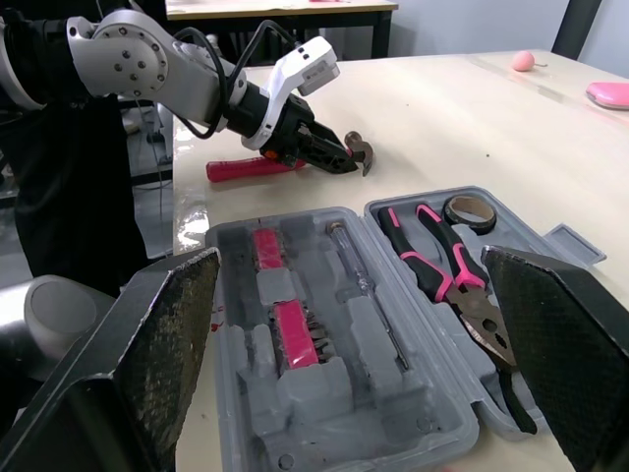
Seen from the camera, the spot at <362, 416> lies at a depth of 19.8 cm.
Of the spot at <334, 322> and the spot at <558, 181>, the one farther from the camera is the spot at <558, 181>.
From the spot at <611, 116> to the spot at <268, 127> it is 48.9 cm.
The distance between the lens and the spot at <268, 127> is 34.8 cm.
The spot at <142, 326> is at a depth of 6.1 cm.
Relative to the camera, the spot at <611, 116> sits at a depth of 52.8 cm.
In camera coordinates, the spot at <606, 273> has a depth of 27.7 cm.
